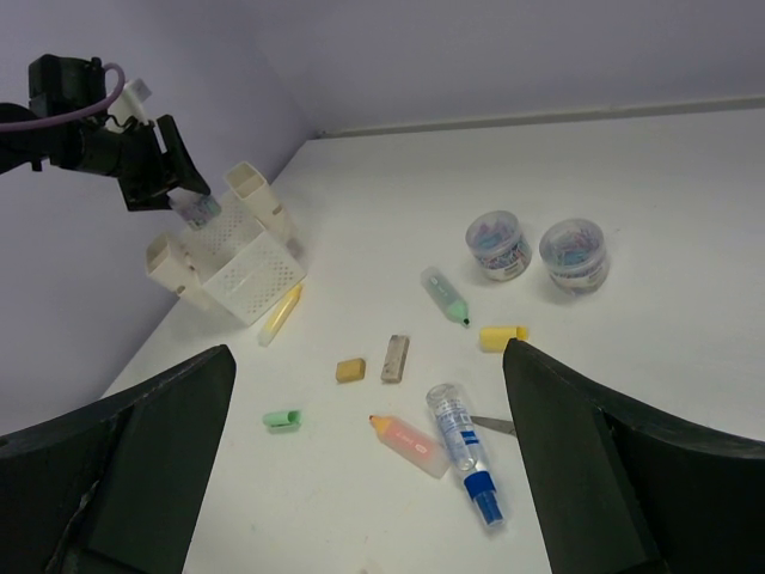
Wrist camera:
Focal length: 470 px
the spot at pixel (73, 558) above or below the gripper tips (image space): Below
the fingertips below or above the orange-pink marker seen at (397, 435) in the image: Above
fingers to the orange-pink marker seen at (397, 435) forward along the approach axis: 10.6 cm
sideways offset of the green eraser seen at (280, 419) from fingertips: Left 11.3 cm
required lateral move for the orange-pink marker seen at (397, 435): Right
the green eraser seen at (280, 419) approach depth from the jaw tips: 15.3 cm
